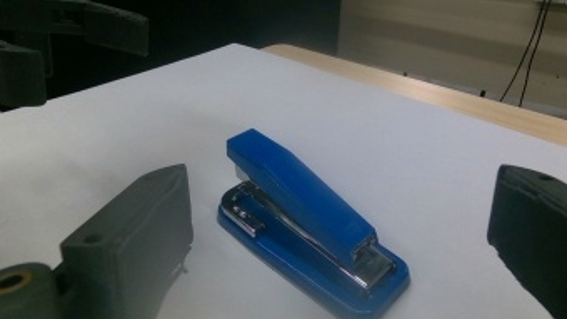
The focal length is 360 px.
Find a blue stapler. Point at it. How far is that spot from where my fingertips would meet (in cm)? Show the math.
Where the fingertips would meet: at (334, 179), depth ≈ 11.2 cm
Blue stapler: at (287, 217), depth ≈ 22.2 cm
Forward = object depth - fingertip depth = 22.2 - 11.2 = 11.0 cm
Right of the fingertips ≈ -2.0 cm
Down from the fingertips ≈ 3.0 cm
Straight-line distance = √(forward² + right² + down²) = √(11.0² + (-2.0)² + 3.0²) = 11.6 cm
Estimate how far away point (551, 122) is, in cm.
39.7
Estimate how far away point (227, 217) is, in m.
0.246
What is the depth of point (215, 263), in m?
0.227
